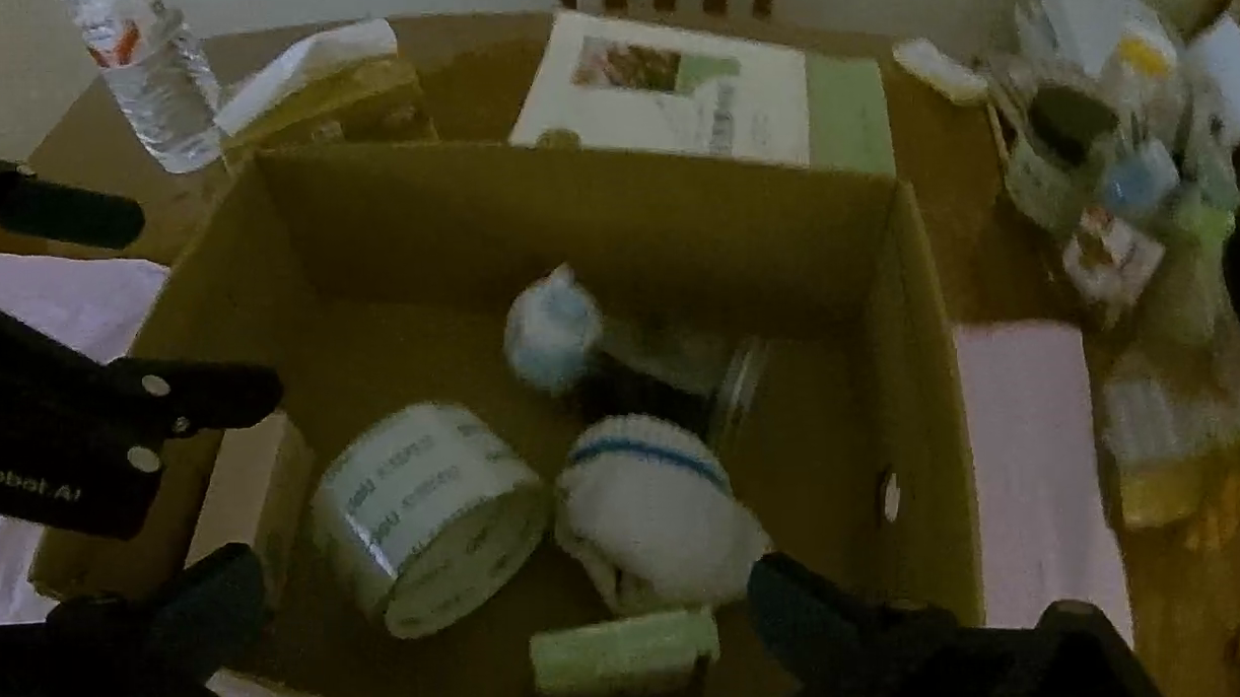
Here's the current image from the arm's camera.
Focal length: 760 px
<question>Teleop here, how wide is the tape roll near x=424, y=515 so I can set the jaws? Report lengths in inches.</question>
<answer>2.9in</answer>
<question>Depth estimate for the brown cardboard box near x=373, y=273, please. Report lengths in inches.</question>
<answer>14.6in</answer>
<question>how far away is the tape roll near x=424, y=515 from the camera in this shot
Report lengths in inches.</question>
<answer>9.2in</answer>
